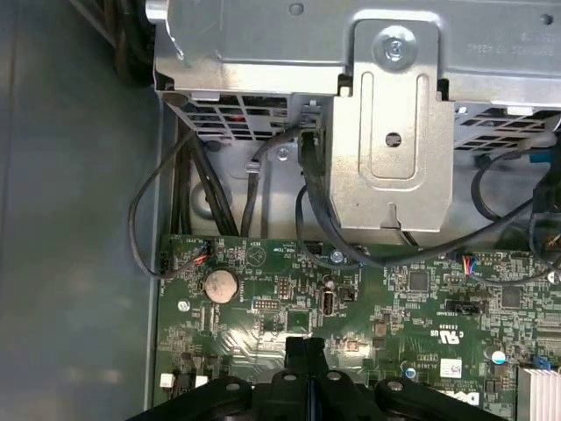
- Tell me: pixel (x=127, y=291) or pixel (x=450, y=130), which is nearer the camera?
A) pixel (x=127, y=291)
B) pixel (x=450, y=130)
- B
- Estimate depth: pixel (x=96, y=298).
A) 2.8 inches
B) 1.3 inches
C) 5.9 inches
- C
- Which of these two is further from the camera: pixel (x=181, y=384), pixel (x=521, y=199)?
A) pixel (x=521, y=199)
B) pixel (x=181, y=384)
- A
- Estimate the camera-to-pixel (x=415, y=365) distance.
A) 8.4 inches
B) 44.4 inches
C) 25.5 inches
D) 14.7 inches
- A
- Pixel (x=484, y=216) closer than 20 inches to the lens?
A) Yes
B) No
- A
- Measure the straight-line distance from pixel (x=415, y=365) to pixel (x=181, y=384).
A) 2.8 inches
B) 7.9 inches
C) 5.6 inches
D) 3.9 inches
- C
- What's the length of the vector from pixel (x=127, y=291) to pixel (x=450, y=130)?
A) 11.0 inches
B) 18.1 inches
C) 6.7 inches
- C
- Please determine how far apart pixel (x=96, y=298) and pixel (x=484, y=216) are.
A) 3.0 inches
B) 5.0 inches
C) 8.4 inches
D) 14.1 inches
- C
